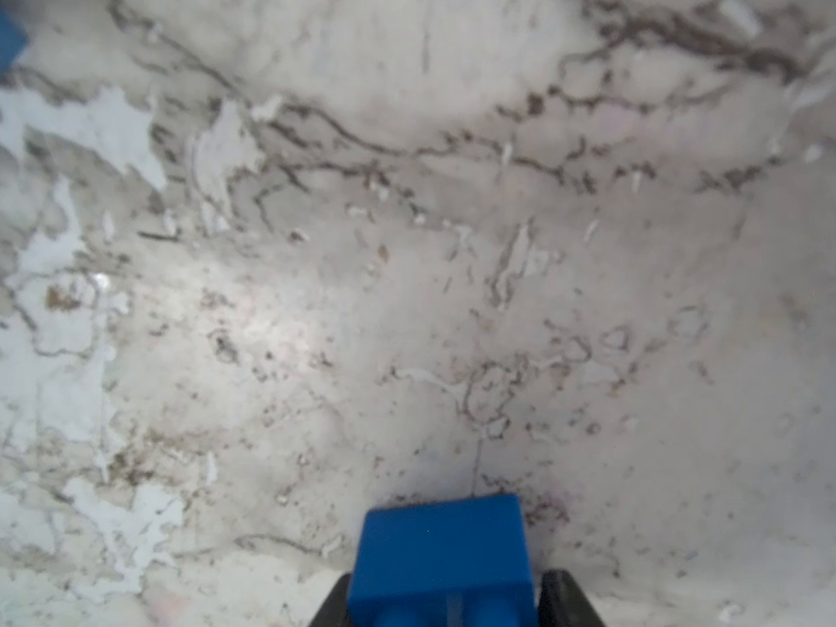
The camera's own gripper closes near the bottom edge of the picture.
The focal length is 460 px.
Q: in the end effector's frame, how should the end effector translate to align with the blue brick seen at <441, 595>, in cm? Number only. Count right and up as positive.
[-0.1, 1.7]
